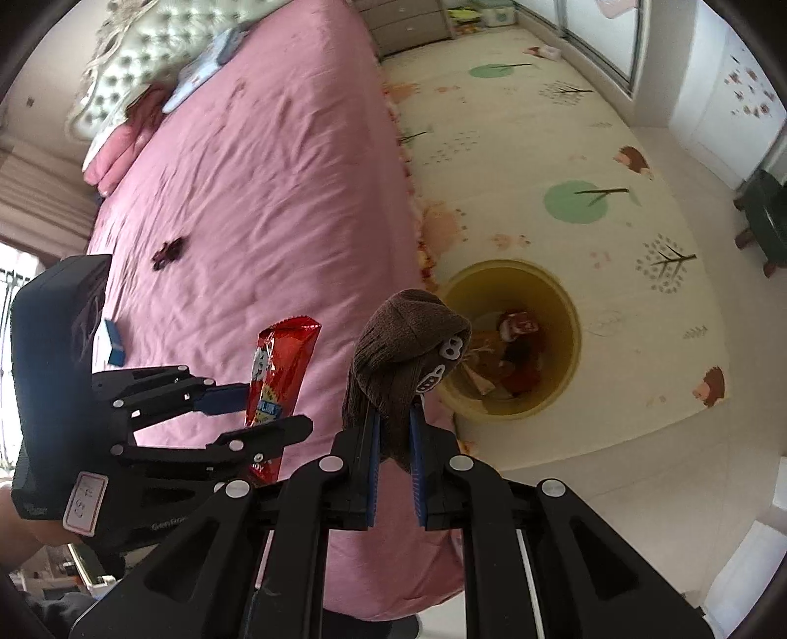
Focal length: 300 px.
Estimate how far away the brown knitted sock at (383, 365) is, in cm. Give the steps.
Physical size ≈ 3.5 cm
Edges: (355, 353), (432, 388)
Size in pixels = √((432 - 355)² + (388 - 353)²) = 85 px
Depth = focal length × physical size / size in pixels = 300 × 3.5 / 85 = 12.4 cm
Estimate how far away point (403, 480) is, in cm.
29.3
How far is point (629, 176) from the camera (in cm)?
63.7
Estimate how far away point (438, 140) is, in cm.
88.9
